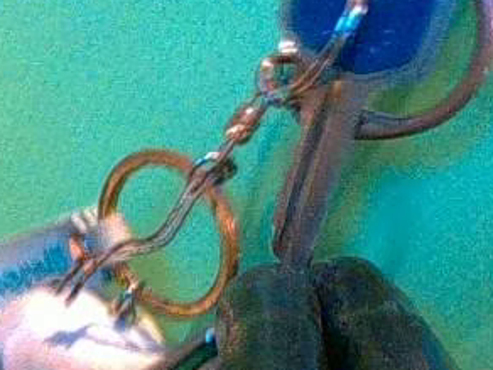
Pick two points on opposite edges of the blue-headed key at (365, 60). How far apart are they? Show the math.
Actual size ≈ 2.5 cm
Edge pixels: (297, 58), (490, 65)
Apparent size = √((490 - 297)² + (65 - 58)²) = 193 px
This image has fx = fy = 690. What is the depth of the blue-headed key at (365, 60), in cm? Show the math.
Distance = focal length · actual size / apparent size = 690 · 2.5 / 193 = 8.9 cm
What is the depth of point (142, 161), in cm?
12.3
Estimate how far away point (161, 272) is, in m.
0.130
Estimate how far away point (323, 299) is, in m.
0.094
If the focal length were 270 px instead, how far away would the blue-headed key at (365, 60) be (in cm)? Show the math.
Distance = focal length · actual size / apparent size = 270 · 2.5 / 193 = 3.5 cm
